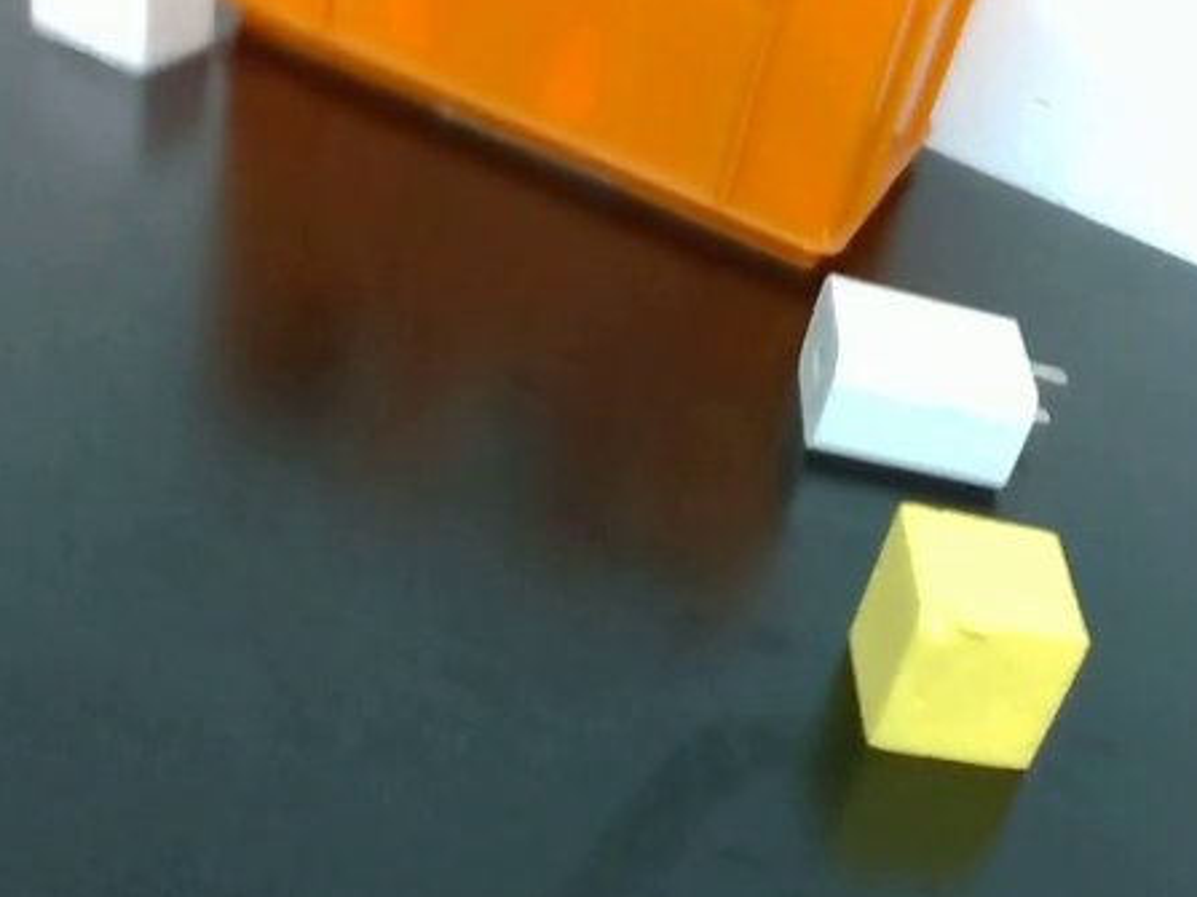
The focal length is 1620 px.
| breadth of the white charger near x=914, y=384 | 2.6 inches |
